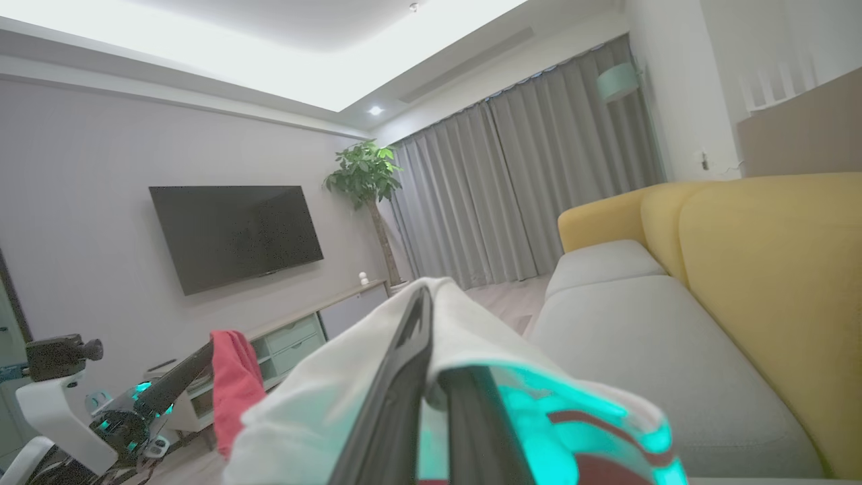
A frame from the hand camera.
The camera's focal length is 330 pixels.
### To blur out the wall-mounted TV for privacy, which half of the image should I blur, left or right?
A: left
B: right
A

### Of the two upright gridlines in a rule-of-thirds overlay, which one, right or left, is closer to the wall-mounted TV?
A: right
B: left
B

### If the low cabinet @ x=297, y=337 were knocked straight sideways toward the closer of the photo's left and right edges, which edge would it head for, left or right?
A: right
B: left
B

